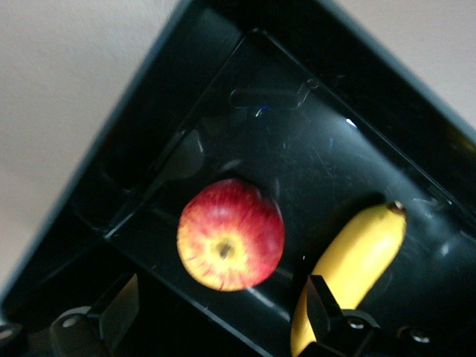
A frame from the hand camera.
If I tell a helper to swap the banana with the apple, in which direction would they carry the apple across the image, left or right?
Right
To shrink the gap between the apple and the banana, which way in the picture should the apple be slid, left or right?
Right
